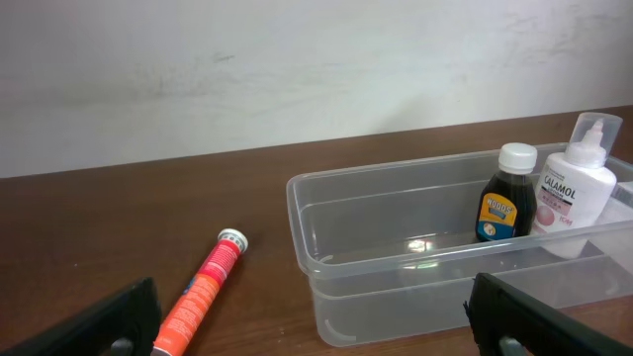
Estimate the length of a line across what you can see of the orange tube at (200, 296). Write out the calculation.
True size ≈ 2.6 cm
Edge pixels: (187, 288), (211, 303)
Size in the image = √((211 − 187)² + (303 − 288)²) = 28 px
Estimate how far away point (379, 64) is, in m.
0.60
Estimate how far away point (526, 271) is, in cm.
24.5
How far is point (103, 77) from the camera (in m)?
0.53
